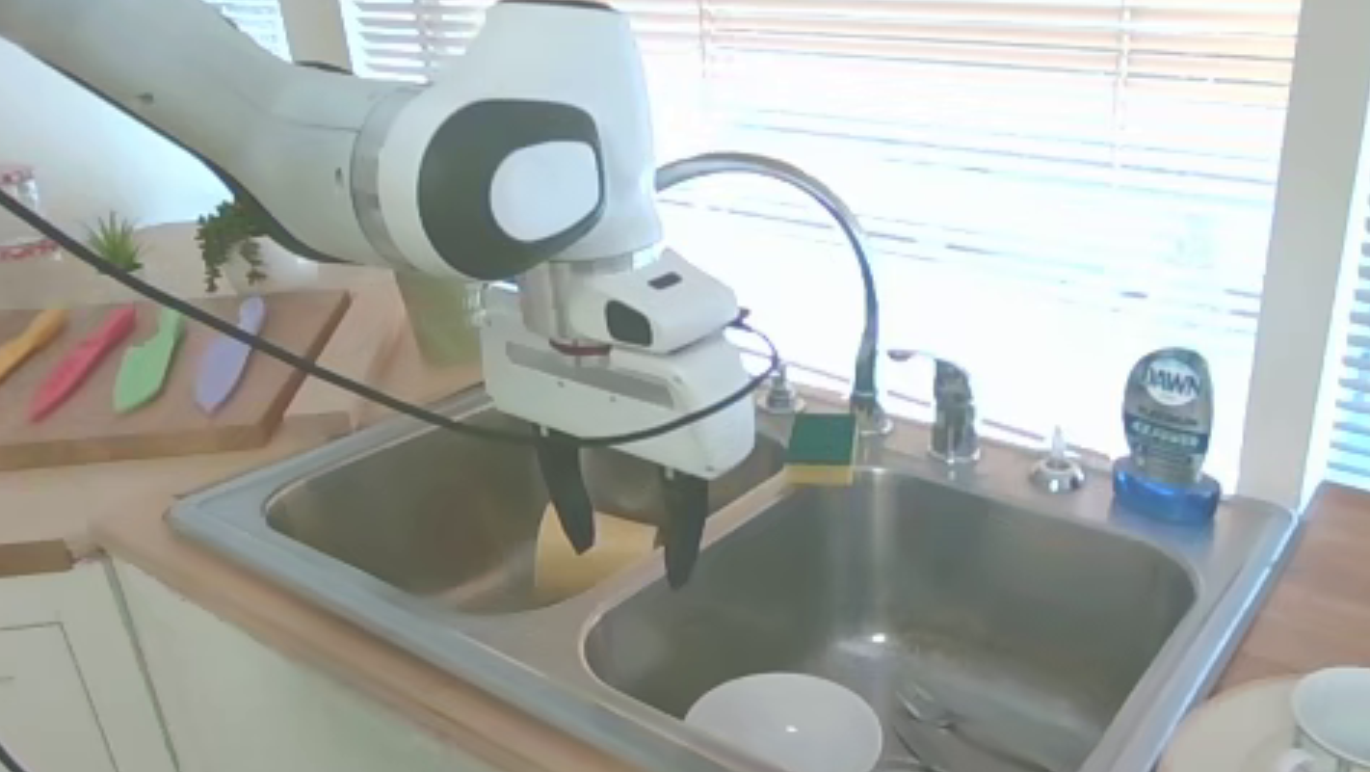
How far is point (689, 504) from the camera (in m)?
0.696
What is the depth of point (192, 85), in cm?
51.3
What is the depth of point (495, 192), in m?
0.523
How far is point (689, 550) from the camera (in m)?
0.717
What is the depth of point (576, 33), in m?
0.570
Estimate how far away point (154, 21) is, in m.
0.489
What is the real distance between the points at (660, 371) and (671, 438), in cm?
4.6
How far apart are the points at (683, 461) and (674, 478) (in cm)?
2.6
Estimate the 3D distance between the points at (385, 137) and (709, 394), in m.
0.207
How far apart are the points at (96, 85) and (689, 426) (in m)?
0.312
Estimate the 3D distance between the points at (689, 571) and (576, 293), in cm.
20.0
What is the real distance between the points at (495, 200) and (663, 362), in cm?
13.2
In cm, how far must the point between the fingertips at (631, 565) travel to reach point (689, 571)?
5.0
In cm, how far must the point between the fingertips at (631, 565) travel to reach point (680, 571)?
5.1
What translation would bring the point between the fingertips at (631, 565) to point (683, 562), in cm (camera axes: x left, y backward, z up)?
-3.9, 3.7, 0.6
